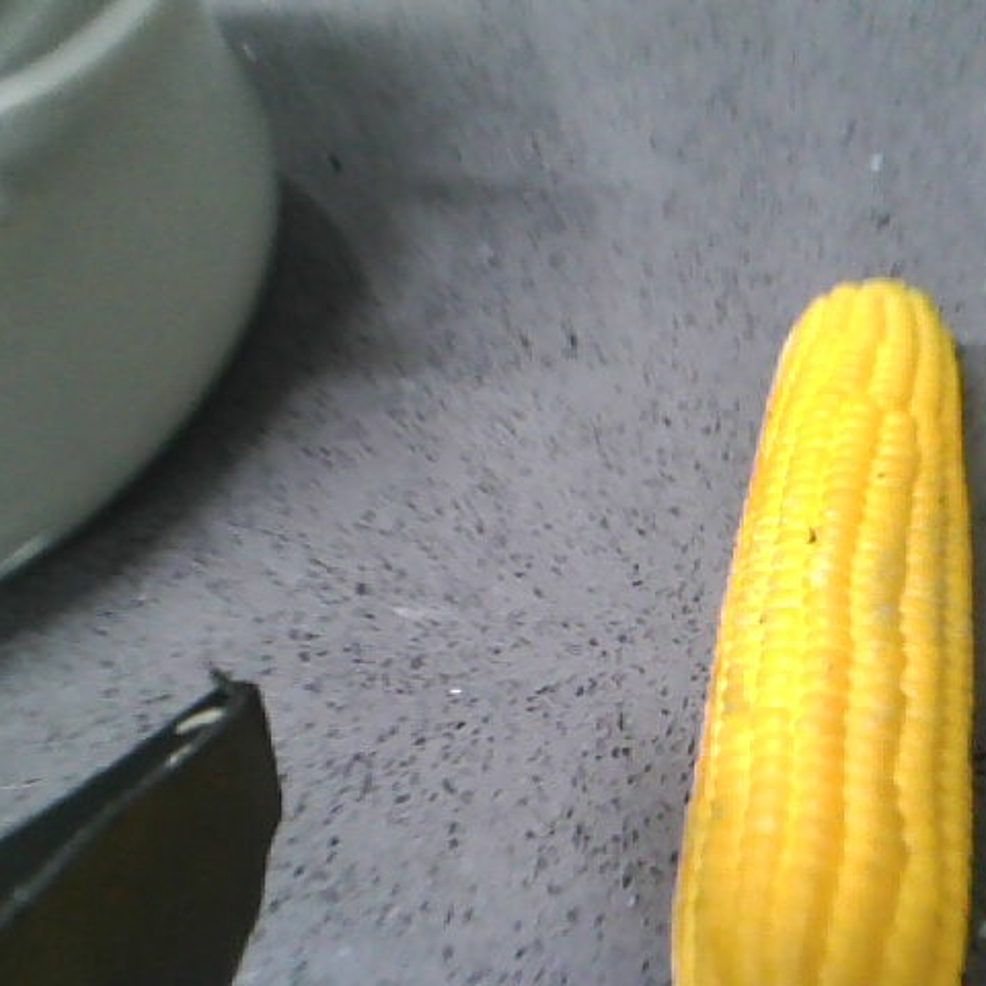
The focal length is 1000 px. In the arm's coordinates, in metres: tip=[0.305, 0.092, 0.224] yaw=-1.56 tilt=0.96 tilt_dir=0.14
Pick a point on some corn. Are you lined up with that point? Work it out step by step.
Corn: pixel (849, 680)
Where the gripper would land, going straight down: (706, 867)
Gap right in the image ~ 0.028 m
Gap up in the image ~ 0.028 m
Image right, in the arm's axes = (cos(yaw), sin(yaw)) = (cos(-1.56), sin(-1.56)) = (0.011, -1.000)
Image up, in the arm's axes = (-sin(yaw), cos(yaw)) = (1.000, 0.011)
Move = gap right * image right + gap up * image up = 0.028 * (0.011, -1.000) + 0.028 * (1.000, 0.011) = (0.028, -0.028) m
New position = tip + move = (0.305, 0.092) + (0.028, -0.028) = (0.333, 0.064) m
Length of the move = sqrt(0.028**2 + (-0.028)**2) = 0.040 m
Lined up (within 0.02 m)? 0.040 >= 0.02, so no
